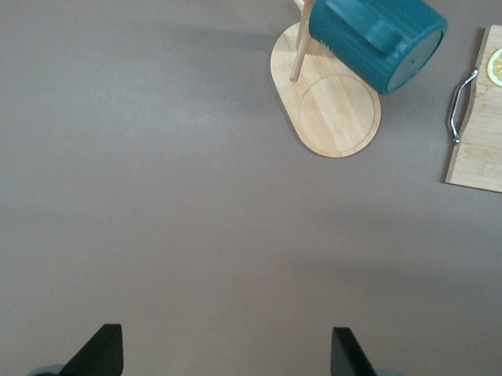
> Ignoring left-right and up-down, how far ahead of the fingers along the tool axis is the cup @ (376, 35)? Tell me briefly.
124 millimeters along the approach axis.
> Compute the lateral displacement of the cup @ (376, 35) from the center of the fingertips. Tell me briefly.
About 108 millimeters to the right, I think.
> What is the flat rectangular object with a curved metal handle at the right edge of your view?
It looks like a wooden cutting board or serving tray.
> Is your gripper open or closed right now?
Your gripper is open, with its two dark fingers spread wide apart.
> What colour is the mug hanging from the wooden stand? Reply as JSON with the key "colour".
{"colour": "teal"}
